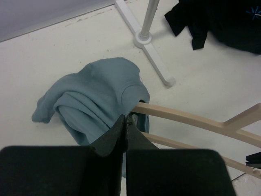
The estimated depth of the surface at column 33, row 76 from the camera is 0.504 m.
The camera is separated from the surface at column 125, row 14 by 0.550 m.
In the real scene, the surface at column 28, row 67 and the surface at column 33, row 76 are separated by 0.036 m, point to point.
